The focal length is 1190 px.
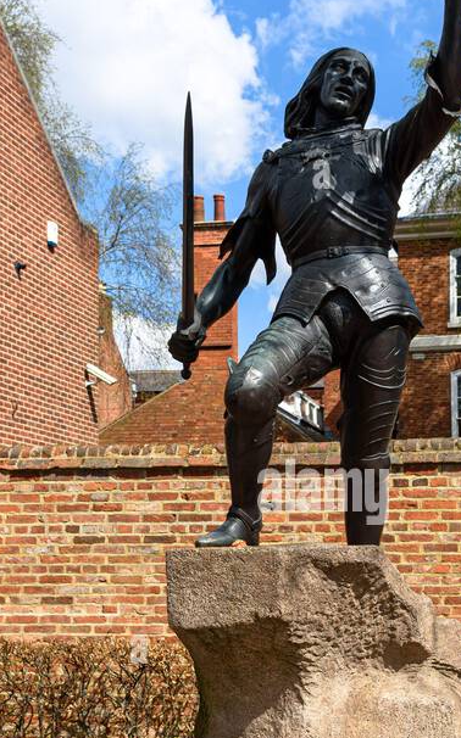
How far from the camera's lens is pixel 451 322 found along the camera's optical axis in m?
22.5

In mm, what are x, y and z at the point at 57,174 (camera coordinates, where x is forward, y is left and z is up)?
(16705, 2282, 2549)

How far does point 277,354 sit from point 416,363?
19347 millimetres

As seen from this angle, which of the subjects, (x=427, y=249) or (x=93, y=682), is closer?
(x=93, y=682)

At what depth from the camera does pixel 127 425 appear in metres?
20.5

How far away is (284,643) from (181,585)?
0.34 m

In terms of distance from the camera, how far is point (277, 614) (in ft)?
10.6

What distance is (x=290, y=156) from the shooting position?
411cm

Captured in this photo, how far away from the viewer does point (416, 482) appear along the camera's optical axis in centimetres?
797

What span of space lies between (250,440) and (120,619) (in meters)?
4.99

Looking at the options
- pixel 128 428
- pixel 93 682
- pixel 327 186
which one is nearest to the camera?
pixel 327 186

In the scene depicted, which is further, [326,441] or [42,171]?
[42,171]

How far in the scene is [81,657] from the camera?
767cm

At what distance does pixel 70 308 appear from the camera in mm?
16858

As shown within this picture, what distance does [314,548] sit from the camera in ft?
10.7

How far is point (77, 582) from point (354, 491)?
483 centimetres

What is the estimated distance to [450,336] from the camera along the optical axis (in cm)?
2235

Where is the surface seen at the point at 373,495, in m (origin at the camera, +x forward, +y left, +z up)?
(3.97, -0.48, -0.42)

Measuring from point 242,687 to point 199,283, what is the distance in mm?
23447

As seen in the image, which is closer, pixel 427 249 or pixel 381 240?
pixel 381 240

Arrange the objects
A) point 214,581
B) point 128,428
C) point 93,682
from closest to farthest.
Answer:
point 214,581 → point 93,682 → point 128,428

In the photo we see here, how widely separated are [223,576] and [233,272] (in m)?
1.38

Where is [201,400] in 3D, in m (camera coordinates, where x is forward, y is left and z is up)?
(21.13, 0.50, -0.56)
